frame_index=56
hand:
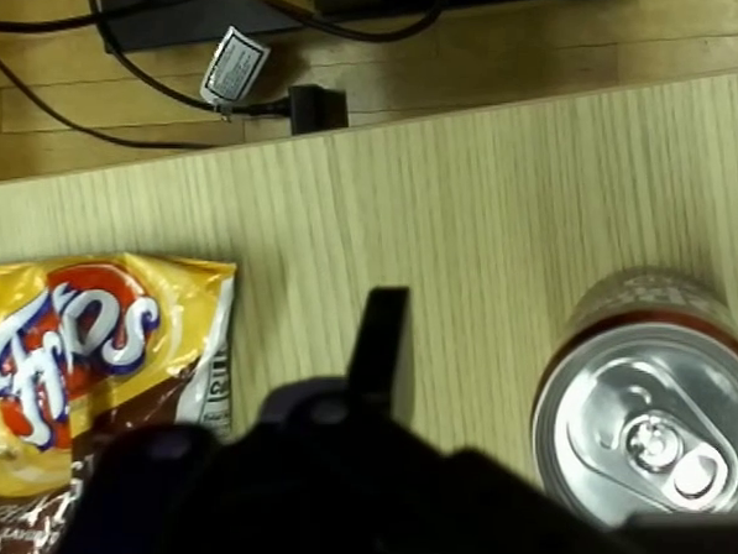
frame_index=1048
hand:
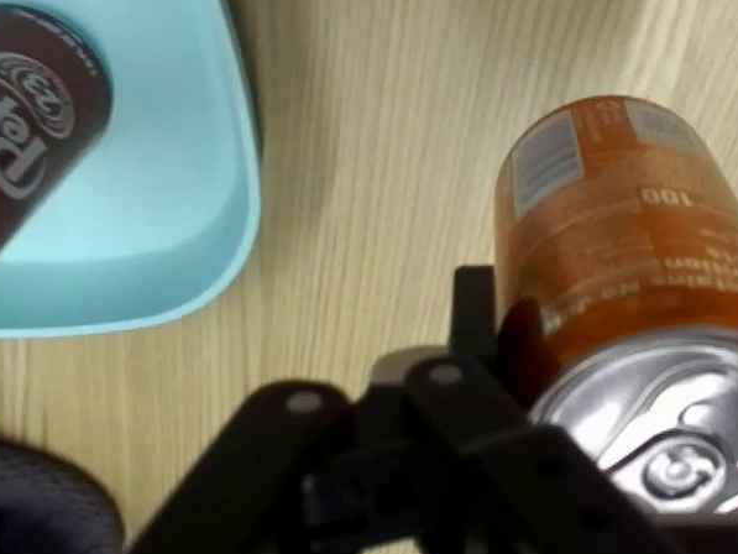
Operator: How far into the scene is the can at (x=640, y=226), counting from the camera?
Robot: 5.8 inches
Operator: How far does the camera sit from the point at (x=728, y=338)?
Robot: 4.9 inches
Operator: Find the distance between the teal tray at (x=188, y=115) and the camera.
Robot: 12.7 inches
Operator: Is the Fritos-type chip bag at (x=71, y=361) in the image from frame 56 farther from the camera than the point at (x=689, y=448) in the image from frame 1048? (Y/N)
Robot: Y
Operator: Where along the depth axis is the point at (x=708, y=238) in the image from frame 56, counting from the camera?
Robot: 11.1 inches
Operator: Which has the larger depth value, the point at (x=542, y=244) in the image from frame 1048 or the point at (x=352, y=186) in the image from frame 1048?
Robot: The point at (x=352, y=186) in the image from frame 1048
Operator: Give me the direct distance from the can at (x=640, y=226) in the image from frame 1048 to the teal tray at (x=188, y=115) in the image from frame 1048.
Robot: 8.3 inches
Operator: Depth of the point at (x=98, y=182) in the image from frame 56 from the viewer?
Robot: 13.7 inches
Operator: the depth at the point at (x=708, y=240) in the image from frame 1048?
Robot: 5.6 inches
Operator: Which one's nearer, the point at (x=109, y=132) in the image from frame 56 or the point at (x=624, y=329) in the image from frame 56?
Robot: The point at (x=624, y=329) in the image from frame 56
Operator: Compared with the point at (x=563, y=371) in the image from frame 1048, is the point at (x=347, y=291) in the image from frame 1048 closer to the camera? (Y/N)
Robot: N
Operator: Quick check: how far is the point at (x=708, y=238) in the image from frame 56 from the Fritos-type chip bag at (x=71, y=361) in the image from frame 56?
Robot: 8.3 inches
